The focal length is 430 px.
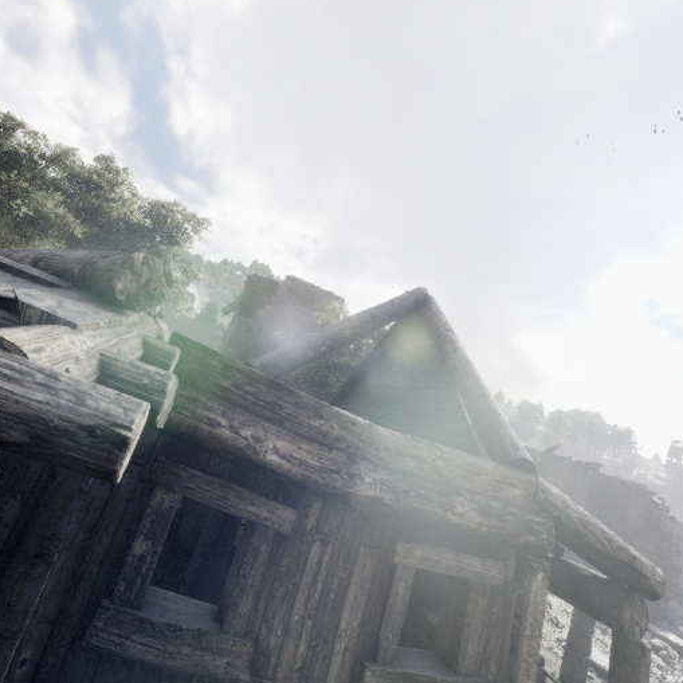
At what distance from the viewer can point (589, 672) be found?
11563 millimetres

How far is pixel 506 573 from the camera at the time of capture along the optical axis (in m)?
4.68

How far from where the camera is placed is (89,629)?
3424 mm

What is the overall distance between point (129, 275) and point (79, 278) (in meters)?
0.64

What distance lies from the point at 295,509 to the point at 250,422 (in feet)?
3.13

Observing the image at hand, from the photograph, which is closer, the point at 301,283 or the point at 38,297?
the point at 38,297

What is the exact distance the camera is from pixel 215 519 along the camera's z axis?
7628 mm

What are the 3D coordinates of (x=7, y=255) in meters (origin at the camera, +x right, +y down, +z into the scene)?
(-3.70, -0.95, 4.95)

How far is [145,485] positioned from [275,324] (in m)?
23.9

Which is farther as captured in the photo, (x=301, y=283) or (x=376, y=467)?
(x=301, y=283)

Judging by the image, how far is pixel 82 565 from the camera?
141 inches

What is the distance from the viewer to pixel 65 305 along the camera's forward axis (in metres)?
2.66

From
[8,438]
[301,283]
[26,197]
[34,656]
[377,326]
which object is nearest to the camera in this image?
[8,438]

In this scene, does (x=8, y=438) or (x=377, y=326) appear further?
(x=377, y=326)

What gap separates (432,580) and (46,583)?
4.75 m

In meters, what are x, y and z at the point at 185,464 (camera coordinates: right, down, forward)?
(-1.38, 1.11, 3.90)

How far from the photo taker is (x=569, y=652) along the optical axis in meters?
10.5

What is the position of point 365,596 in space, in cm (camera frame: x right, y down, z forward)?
(25, 249, 419)

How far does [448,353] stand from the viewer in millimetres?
7254

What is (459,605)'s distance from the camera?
4.53m

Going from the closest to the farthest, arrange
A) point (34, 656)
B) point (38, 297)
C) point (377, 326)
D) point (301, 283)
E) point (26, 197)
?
point (38, 297)
point (34, 656)
point (377, 326)
point (26, 197)
point (301, 283)

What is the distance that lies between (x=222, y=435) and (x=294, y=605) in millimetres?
1730

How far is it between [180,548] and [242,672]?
21.8 feet
